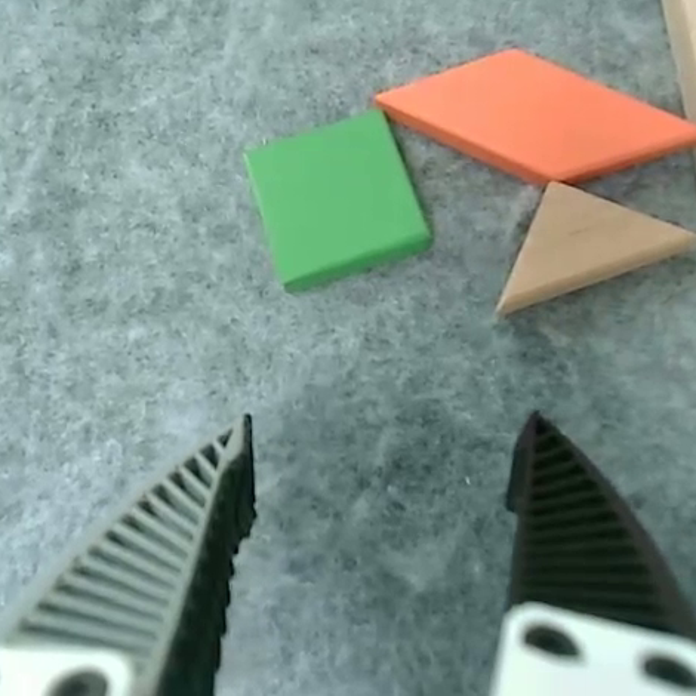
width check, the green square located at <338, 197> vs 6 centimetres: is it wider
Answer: no
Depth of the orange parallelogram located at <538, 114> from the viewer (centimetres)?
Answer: around 15 centimetres
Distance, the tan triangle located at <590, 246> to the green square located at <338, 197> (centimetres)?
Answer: around 5 centimetres
